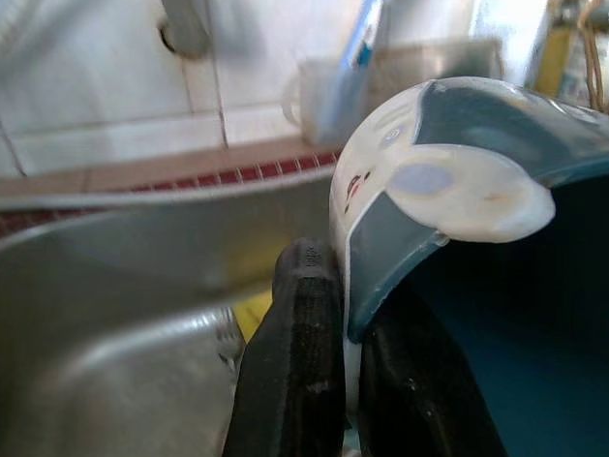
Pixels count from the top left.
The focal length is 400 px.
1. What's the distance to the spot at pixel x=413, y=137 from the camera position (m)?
Around 0.076 meters
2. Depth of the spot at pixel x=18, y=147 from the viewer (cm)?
Around 34.1 centimeters
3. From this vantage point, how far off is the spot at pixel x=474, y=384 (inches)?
Around 2.3 inches
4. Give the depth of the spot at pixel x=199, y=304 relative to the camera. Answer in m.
Around 0.386 meters
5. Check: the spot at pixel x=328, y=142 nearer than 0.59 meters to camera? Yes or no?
Yes
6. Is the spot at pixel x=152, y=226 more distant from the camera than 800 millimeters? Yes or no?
No
